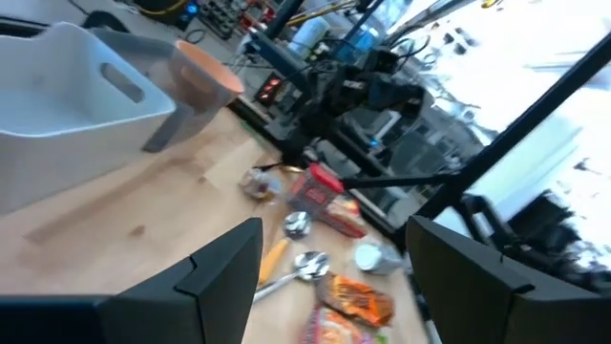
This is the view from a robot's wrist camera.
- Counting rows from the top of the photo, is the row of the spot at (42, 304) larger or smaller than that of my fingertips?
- The row number is larger for the spot at (42, 304).
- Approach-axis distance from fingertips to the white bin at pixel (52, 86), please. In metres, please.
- 0.246 m or so.
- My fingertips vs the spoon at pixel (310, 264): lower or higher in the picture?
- The fingertips are higher in the picture.
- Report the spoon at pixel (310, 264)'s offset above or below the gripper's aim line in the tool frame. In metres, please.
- Go 0.197 m down.
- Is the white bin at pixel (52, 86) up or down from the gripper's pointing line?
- Move the gripper up.
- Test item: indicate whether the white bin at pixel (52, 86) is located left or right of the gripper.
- My answer: left.
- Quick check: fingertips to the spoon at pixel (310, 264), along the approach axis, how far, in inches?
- Looks like 9.8 in.
